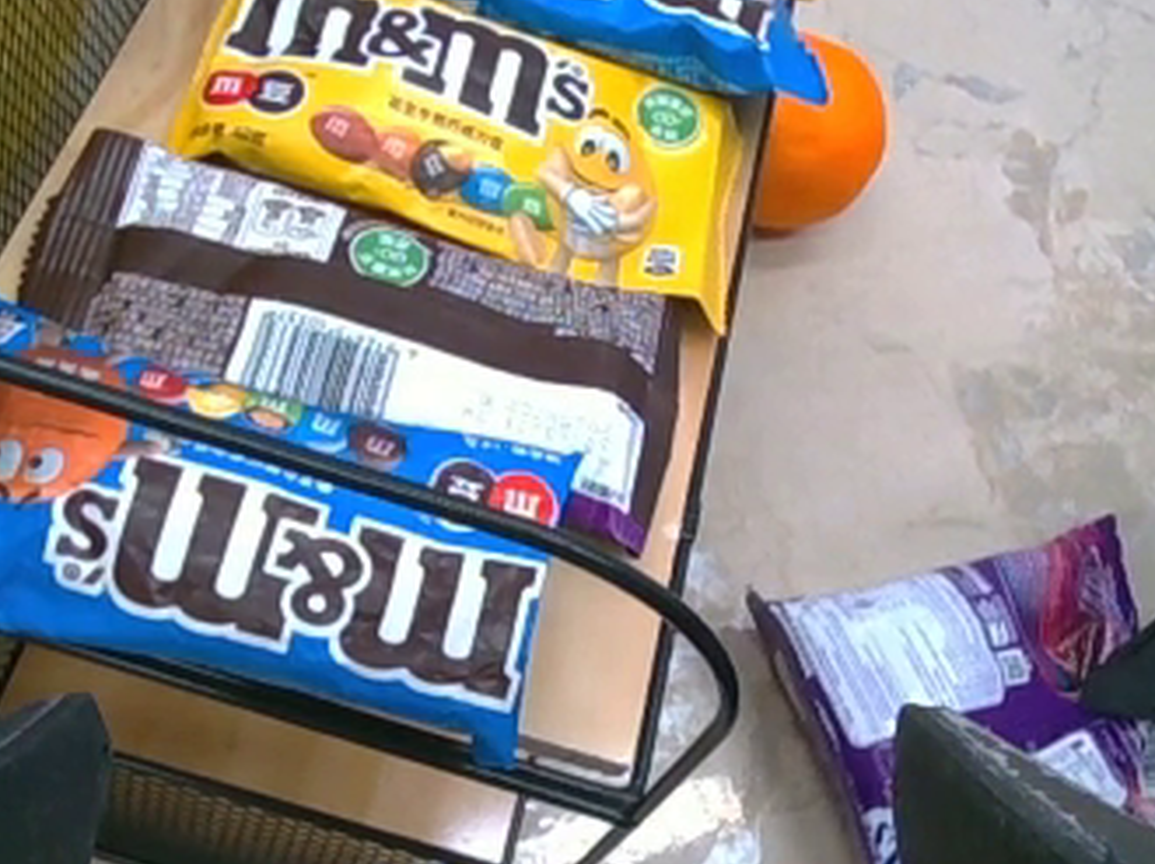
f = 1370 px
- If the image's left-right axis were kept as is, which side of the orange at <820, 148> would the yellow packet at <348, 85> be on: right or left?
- left
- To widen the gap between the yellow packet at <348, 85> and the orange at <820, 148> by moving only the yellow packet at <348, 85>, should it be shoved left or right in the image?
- left
